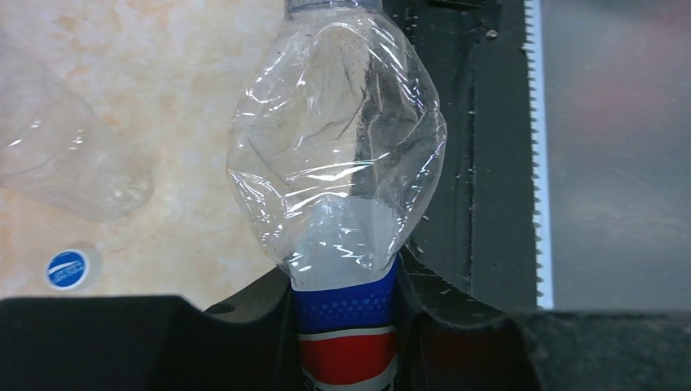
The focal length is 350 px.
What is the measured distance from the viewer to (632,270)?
28.5 centimetres

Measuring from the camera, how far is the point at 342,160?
0.092 metres

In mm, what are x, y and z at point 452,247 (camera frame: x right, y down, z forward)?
(81, 41, 281)

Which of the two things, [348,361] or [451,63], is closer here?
[348,361]

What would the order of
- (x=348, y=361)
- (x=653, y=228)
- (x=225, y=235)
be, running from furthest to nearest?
(x=653, y=228) > (x=225, y=235) > (x=348, y=361)

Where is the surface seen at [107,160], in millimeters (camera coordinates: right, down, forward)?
(-198, -28, 283)

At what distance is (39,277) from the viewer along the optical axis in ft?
0.832

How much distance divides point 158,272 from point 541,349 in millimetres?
282

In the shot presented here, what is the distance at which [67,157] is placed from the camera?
281 mm

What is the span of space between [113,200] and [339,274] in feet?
0.861

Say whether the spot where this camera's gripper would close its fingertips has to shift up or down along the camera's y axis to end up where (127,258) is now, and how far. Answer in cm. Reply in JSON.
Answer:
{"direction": "down", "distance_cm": 2.8}

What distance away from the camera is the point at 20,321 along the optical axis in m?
0.032

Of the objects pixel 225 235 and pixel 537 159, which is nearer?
pixel 225 235

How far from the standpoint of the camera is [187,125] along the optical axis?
297mm

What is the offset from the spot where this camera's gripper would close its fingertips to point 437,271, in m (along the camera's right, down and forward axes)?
(0.068, 0.040, 0.126)

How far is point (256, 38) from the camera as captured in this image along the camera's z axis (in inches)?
12.89

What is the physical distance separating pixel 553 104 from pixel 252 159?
1.070 ft

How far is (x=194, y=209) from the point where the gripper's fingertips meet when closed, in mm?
178

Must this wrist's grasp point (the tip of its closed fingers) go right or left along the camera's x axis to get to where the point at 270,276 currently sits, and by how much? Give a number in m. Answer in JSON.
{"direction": "left", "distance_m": 0.022}

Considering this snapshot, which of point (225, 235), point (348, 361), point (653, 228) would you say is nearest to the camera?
point (348, 361)

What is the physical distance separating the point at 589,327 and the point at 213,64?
344mm

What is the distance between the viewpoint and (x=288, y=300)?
0.275 ft

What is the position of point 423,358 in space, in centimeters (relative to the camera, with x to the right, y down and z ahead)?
(1.4, 3.3, 7.0)

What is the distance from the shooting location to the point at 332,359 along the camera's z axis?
0.296 feet

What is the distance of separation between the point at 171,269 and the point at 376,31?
24.2 cm

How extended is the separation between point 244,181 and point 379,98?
42 mm

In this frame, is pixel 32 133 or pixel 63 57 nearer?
pixel 32 133
